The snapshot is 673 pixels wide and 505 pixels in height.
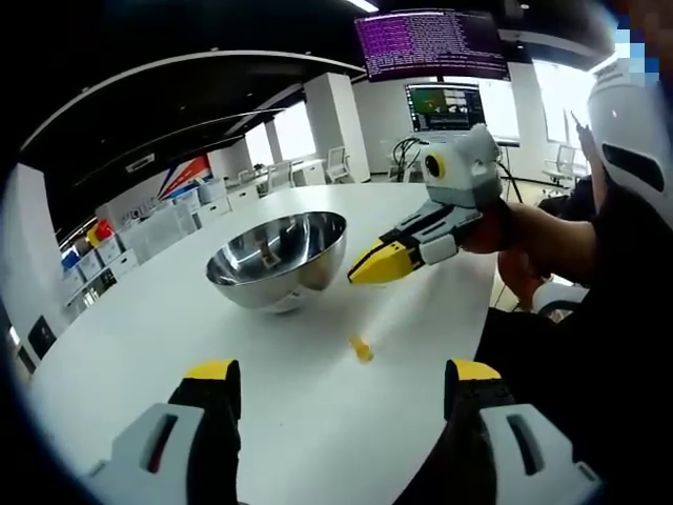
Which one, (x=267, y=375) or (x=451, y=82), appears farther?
(x=451, y=82)

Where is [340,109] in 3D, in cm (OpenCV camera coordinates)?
(-7.6, -284.8, 363.6)

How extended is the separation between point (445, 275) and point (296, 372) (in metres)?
0.232

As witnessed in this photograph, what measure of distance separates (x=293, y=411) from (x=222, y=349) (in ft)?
0.463

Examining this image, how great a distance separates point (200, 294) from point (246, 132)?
6.976m

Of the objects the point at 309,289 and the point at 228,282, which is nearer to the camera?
the point at 309,289

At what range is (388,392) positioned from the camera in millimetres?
165

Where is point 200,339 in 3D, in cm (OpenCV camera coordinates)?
(-21.5, 12.3, 26.5)

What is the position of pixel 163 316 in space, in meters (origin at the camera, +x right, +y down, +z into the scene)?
(-0.373, 0.122, 0.334)

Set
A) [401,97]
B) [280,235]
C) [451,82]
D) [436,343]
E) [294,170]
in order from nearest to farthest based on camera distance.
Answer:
[436,343] → [280,235] → [451,82] → [294,170] → [401,97]

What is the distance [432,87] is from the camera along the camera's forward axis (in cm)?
66.1

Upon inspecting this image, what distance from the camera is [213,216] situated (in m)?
2.088

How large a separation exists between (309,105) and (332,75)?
841 millimetres

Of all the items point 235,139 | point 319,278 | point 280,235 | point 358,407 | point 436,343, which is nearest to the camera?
point 358,407

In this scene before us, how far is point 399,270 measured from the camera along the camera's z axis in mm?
190

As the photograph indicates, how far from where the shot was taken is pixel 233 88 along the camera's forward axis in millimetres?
2931

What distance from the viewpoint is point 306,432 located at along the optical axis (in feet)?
0.465

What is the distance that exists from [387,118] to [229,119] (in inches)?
159.39

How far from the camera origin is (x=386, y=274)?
19.1 cm

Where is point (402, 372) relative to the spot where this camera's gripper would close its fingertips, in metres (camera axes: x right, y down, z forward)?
(0.056, 0.057, 0.057)

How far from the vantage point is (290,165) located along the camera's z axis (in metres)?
2.699

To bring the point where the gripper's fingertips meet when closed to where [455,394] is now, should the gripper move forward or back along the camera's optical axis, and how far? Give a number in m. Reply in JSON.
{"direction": "back", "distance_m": 0.056}

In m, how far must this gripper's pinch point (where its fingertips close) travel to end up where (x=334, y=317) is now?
0.145

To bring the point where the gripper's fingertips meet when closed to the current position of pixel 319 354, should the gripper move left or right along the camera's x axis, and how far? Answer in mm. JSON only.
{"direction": "left", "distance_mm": 24}

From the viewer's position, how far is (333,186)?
1.038 m

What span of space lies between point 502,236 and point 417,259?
12.2cm

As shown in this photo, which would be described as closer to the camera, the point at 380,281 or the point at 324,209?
the point at 380,281
